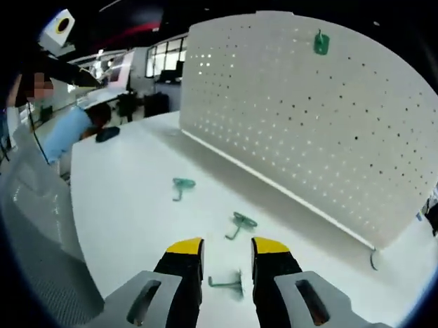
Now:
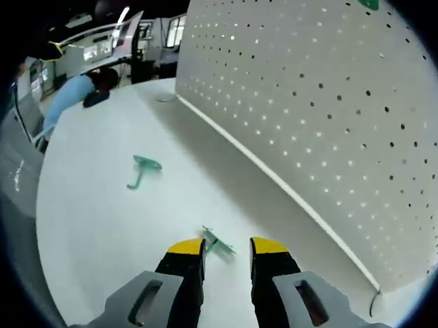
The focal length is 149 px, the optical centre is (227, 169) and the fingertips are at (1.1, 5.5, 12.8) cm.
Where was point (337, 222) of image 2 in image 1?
[333, 210]
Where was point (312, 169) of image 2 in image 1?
[304, 177]
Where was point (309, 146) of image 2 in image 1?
[299, 162]
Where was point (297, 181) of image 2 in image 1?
[296, 187]
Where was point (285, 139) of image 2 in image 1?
[282, 160]
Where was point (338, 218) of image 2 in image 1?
[333, 207]
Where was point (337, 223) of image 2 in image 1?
[334, 212]
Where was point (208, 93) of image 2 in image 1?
[210, 127]
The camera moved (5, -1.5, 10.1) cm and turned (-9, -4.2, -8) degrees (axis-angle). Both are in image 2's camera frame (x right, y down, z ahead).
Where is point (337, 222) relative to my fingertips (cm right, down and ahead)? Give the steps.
Same point in image 1: (333, 210)
Lens distortion: too large to triangulate
Estimated depth ~ 15.7 cm
Right of the camera ~ 15.6 cm
Down from the camera ~ 7.5 cm
From the fingertips = (right, down, depth) - fingertips = (15.6, 7.5, 15.7) - (1.1, 5.5, 12.8) = (14.5, 2.0, 2.9) cm
Would closing now pinch that exact spot? no
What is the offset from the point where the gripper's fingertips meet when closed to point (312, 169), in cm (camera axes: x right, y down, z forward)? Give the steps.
Same point in image 1: (304, 177)
Lens distortion: too large to triangulate
Estimated depth ~ 17.0 cm
Right of the camera ~ 10.9 cm
Down from the camera ~ 0.0 cm
From the fingertips = (right, down, depth) - fingertips = (10.9, 0.0, 17.0) - (1.1, 5.5, 12.8) = (9.8, -5.5, 4.2) cm
Would closing now pinch that exact spot? no
